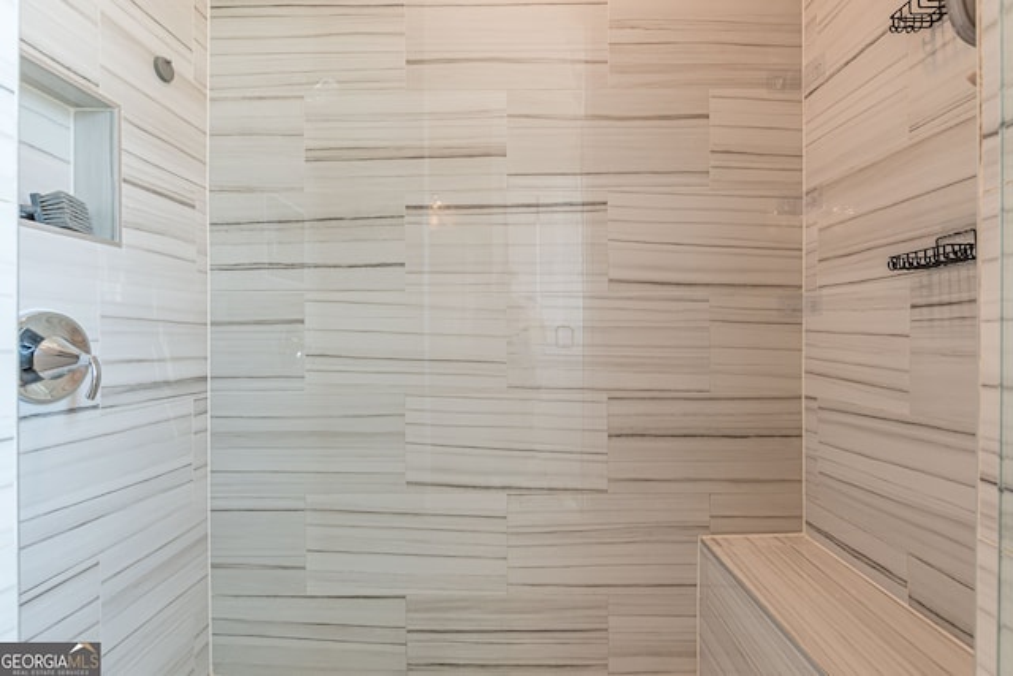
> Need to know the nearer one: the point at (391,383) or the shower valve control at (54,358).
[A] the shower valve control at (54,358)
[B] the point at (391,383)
A
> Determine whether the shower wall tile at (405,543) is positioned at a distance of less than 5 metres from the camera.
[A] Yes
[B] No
A
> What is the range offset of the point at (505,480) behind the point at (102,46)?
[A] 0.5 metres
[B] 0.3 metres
A
